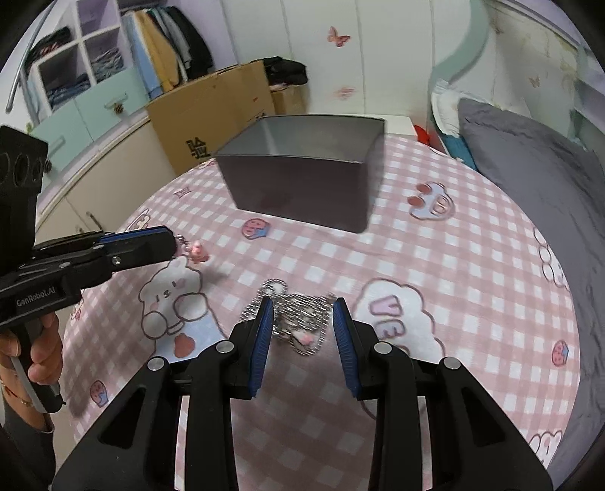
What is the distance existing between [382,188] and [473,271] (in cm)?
12.2

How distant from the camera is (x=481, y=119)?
690 mm

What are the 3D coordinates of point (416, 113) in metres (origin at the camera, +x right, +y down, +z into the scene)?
(0.660, -0.763, 1.080)

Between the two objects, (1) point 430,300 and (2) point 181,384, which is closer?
(2) point 181,384

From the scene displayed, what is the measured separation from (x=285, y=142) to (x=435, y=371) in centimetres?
18.3

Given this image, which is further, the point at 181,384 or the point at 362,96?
the point at 362,96

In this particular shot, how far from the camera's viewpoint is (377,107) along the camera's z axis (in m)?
1.13

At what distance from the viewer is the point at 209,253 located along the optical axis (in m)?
0.20

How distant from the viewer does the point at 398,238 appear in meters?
0.18

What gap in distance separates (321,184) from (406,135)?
1020 millimetres

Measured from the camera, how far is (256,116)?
807mm

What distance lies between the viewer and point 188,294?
0.586ft

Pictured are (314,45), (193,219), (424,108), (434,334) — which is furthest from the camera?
(424,108)

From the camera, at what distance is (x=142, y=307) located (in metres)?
0.18

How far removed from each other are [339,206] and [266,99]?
910 mm

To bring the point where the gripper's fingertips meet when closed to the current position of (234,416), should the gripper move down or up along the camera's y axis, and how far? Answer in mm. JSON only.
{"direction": "down", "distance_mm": 68}

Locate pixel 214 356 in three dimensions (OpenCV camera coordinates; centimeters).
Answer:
(-3.0, 3.8, 7.1)

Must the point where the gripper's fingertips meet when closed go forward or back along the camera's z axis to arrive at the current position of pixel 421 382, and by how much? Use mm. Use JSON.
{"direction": "back", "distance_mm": 67}

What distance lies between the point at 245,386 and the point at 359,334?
0.05 meters

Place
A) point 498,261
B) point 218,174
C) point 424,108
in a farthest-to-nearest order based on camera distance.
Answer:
point 424,108 > point 218,174 > point 498,261

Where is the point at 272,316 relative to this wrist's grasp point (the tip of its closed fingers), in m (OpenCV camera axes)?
(-0.016, 0.000, -0.012)

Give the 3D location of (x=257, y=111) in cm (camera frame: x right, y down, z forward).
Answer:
(-17.5, -52.6, 80.3)

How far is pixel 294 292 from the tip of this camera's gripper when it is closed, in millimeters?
36

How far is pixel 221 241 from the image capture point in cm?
21.2

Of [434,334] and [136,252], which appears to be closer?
[136,252]

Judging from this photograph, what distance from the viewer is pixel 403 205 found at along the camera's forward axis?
0.20 meters

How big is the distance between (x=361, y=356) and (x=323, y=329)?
69mm
